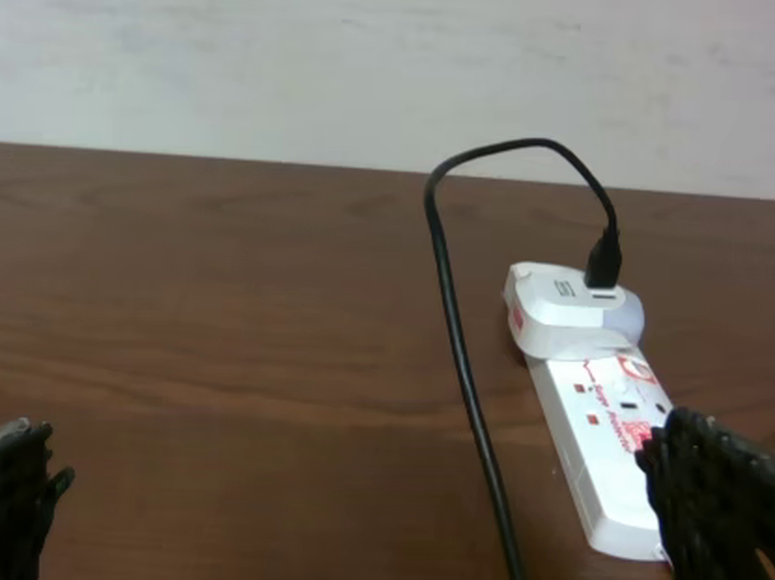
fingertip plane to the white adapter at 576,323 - 21 centimeters
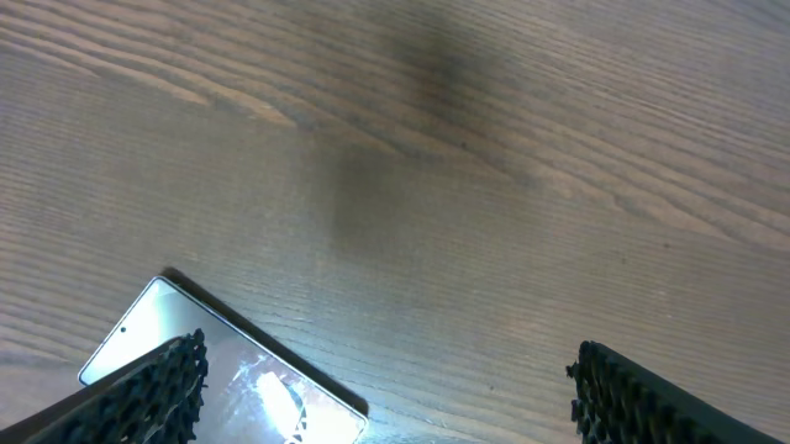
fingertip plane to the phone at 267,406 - 10 centimeters
